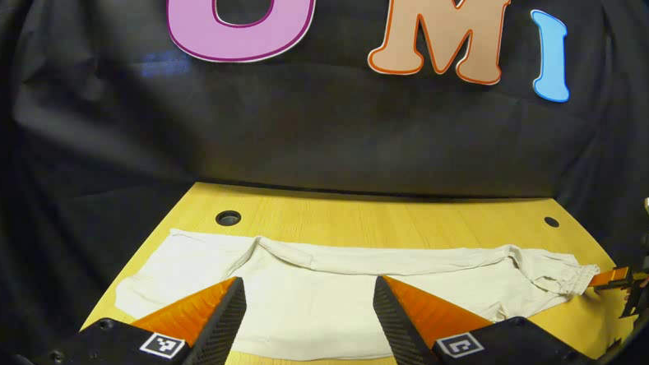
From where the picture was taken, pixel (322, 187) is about 22in away.
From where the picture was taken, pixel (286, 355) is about 10in away.
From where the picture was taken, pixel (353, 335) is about 11in away.
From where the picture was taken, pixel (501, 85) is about 16in away.
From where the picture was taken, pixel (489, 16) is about 12in away.
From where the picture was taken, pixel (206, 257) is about 15in away.
